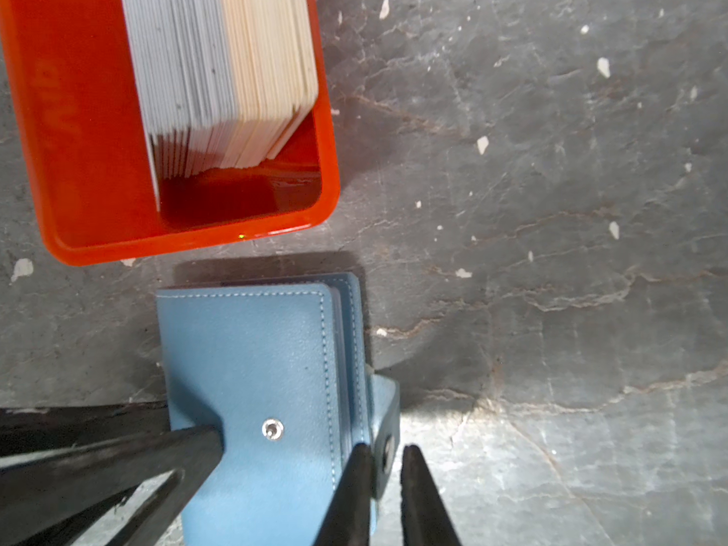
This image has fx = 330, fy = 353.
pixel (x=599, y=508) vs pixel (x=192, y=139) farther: pixel (x=599, y=508)
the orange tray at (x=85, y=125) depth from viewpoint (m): 0.123
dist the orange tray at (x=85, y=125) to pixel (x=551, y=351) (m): 0.189
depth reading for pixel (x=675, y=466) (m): 0.125
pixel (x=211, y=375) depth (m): 0.133
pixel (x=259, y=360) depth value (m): 0.129
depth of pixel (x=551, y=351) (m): 0.129
